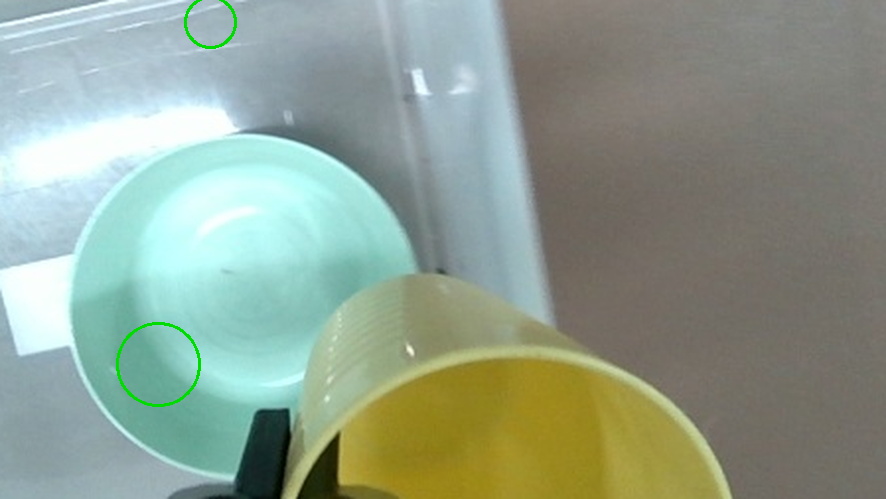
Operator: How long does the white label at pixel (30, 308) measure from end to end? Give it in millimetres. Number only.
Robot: 36
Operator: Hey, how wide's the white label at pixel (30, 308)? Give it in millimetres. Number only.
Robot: 25
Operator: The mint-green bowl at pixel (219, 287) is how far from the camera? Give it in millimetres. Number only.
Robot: 304
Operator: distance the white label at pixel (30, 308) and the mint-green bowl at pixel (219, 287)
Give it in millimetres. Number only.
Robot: 76
